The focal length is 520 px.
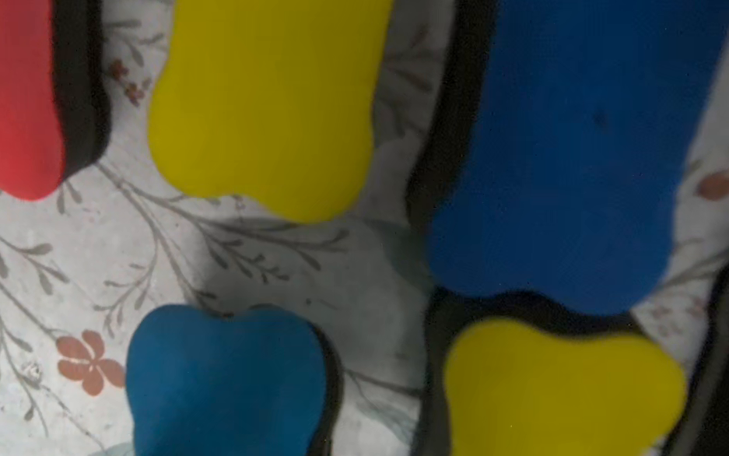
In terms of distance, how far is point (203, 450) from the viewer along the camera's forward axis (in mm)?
85

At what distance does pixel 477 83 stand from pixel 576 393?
0.052 metres

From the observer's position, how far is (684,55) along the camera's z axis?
83 millimetres

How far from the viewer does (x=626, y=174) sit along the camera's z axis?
0.088 metres

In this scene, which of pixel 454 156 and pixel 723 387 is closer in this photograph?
pixel 454 156

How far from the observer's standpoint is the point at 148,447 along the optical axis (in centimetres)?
8.7

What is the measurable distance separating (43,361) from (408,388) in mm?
91

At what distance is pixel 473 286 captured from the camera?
0.309ft

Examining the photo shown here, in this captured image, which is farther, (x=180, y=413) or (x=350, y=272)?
(x=350, y=272)

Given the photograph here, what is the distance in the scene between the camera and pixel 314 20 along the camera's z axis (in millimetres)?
80

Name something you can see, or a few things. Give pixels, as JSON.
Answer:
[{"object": "blue eraser", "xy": [224, 408]}]

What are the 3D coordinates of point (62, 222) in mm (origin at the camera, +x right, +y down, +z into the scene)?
(-70, -1, 109)

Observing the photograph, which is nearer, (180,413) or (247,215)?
(180,413)

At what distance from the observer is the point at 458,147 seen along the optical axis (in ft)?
0.294

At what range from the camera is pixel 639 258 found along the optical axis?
0.092m

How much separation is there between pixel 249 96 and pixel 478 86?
35 mm

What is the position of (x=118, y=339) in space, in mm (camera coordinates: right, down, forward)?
(-61, 26, 119)

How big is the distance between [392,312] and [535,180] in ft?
0.140
